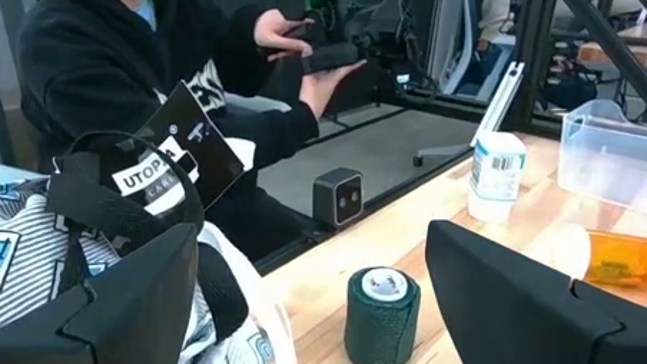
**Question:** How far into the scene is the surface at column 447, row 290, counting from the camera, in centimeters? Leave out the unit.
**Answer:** 9.9

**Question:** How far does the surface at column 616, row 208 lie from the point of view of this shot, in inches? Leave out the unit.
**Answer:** 20.9

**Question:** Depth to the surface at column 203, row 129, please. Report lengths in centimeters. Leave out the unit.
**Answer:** 17.9

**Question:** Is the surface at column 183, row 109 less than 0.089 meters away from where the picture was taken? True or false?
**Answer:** false

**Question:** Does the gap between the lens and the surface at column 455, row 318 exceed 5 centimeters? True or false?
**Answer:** true

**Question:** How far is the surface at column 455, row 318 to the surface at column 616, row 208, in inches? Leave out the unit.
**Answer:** 20.5

